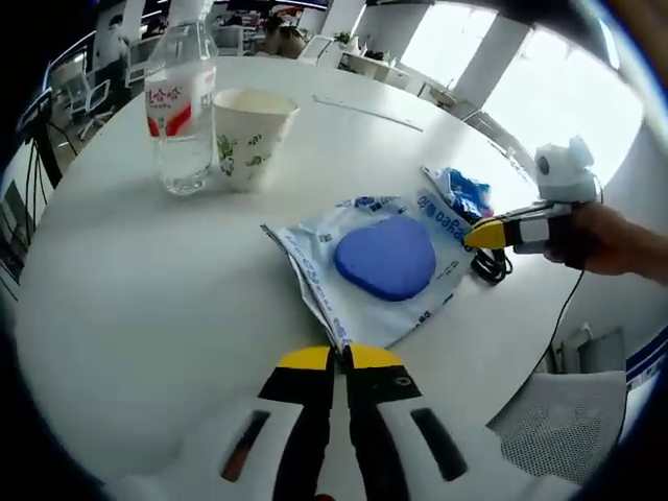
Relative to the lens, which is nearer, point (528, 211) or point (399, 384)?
point (399, 384)

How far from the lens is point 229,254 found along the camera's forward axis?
0.149m

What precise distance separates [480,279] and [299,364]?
0.239 m

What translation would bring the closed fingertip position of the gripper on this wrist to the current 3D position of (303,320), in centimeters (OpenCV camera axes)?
(-2.2, -0.2, 1.7)

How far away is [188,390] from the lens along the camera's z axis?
0.288 feet

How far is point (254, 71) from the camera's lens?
0.442 m

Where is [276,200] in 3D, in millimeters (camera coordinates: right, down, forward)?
(-59, -44, 192)

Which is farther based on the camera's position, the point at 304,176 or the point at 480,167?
the point at 480,167

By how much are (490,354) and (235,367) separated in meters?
0.231

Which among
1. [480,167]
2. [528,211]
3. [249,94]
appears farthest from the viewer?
[480,167]

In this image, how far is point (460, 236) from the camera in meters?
0.214

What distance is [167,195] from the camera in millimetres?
155

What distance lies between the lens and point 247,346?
11.9cm

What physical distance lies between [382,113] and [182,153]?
0.479 metres

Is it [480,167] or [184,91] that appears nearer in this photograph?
[184,91]

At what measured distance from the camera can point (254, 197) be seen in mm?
186

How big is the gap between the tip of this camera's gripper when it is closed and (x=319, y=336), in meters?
0.020

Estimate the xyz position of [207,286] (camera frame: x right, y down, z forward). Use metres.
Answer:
(-0.091, 0.026, 0.130)

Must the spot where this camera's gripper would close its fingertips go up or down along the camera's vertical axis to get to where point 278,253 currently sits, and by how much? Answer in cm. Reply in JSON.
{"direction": "up", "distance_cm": 4.7}

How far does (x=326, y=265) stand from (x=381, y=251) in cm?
4.9

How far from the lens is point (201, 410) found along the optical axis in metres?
0.084

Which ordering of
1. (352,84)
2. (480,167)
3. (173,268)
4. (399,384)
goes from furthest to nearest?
(352,84)
(480,167)
(173,268)
(399,384)

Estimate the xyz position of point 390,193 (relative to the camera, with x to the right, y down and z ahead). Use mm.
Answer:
(61, -67, 258)

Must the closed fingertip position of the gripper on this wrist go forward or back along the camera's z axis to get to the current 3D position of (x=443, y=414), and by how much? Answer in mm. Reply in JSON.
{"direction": "back", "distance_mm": 75}

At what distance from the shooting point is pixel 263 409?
0.054 m

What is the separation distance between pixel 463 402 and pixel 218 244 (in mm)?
243

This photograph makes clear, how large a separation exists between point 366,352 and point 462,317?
5.54 inches
